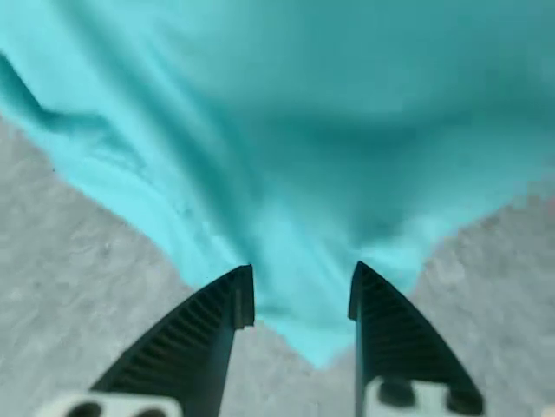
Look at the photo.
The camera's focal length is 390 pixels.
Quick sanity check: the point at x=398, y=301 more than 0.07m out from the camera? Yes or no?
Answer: Yes.
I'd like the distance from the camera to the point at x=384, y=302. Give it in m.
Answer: 0.105m.
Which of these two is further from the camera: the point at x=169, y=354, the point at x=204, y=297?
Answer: The point at x=204, y=297.
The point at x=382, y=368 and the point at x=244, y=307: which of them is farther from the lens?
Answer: The point at x=244, y=307.
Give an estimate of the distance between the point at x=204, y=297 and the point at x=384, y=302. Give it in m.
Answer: 0.050m.
